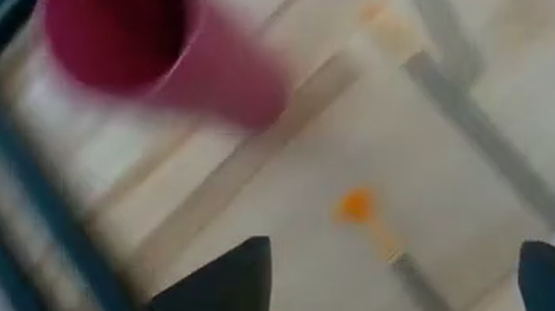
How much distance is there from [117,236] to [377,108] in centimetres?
19.1

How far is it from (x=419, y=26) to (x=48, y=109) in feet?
0.859

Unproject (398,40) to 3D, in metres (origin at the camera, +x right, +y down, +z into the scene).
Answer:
(0.073, -0.069, 0.309)

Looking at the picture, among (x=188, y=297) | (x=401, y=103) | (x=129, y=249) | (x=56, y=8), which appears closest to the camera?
(x=188, y=297)

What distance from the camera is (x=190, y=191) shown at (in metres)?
0.345

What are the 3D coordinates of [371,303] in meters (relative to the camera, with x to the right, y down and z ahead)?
(0.055, 0.087, 0.298)

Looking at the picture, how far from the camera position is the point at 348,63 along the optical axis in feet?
1.045

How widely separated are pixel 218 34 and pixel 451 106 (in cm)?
14.4

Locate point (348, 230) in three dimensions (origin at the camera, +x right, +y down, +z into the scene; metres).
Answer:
(0.043, 0.045, 0.307)

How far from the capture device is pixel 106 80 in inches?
9.40

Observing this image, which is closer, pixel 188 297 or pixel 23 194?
pixel 188 297

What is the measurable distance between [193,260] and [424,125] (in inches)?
6.59

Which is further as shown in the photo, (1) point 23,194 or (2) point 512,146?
(1) point 23,194

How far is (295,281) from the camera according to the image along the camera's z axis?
0.315 m

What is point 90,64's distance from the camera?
24.0cm

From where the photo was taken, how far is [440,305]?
28.4 cm

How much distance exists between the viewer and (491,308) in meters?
0.274

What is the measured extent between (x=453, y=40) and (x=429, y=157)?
7.1 centimetres

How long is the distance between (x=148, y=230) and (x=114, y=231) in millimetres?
25

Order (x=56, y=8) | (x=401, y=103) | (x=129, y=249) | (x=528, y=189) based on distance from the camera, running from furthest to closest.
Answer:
1. (x=129, y=249)
2. (x=401, y=103)
3. (x=528, y=189)
4. (x=56, y=8)

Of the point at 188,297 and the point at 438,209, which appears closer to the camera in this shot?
the point at 188,297

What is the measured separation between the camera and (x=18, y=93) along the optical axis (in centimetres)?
40.0

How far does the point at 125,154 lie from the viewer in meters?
0.364
